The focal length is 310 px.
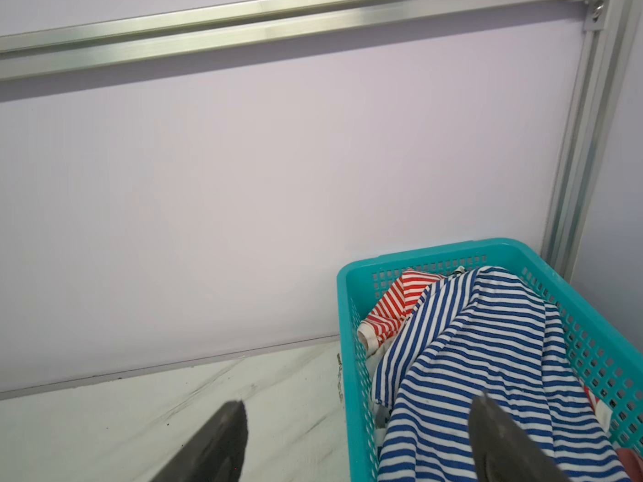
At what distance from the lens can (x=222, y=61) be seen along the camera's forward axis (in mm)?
322

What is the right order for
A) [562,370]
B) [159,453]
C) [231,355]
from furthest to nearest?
[231,355] → [159,453] → [562,370]

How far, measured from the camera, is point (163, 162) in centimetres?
37.4

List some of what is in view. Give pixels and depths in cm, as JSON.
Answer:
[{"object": "teal basket", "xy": [346, 295], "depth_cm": 38.5}]

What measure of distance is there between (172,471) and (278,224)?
1.146 feet

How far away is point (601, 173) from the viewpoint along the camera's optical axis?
346 mm

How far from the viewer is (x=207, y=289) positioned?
1.514 ft

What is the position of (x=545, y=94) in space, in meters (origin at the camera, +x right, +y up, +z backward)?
(0.267, 0.162, -0.339)

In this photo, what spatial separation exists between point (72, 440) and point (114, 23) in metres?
0.450

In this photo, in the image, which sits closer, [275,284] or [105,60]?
[105,60]

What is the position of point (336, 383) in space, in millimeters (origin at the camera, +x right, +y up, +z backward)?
(22, -177, -410)

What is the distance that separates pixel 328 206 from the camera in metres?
0.402

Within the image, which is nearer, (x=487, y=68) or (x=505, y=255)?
(x=487, y=68)

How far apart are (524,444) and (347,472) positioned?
1.024ft

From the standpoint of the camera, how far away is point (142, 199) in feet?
1.299

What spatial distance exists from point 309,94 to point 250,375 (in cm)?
35.4

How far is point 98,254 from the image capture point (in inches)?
17.00

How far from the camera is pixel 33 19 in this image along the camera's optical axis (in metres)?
0.311
